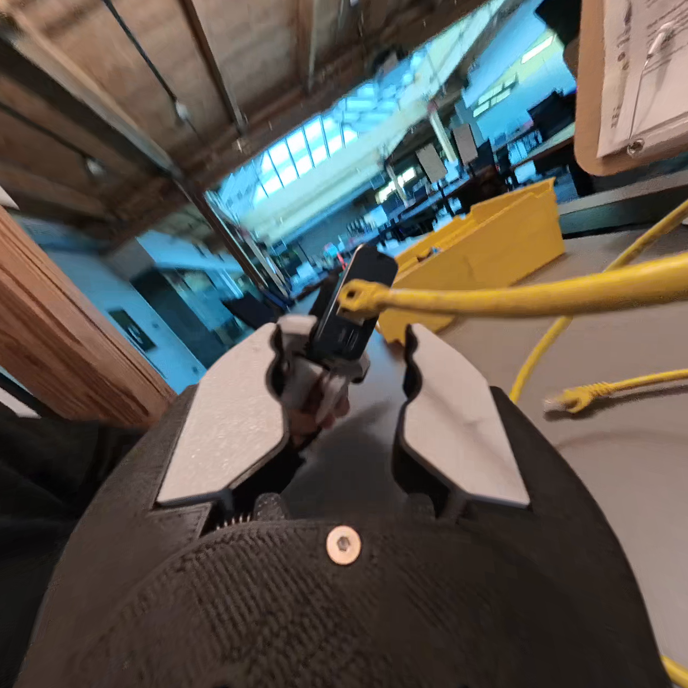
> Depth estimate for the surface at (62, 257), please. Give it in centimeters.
That's 384.1 centimeters.
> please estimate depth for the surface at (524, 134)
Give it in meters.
4.089 meters or so.
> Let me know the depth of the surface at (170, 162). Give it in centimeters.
I'd say 410.3 centimeters.
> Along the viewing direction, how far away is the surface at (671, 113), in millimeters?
247 millimeters from the camera.
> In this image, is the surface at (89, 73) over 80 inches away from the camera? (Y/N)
Y.
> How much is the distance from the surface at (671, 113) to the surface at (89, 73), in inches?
It comes to 169.7 inches.
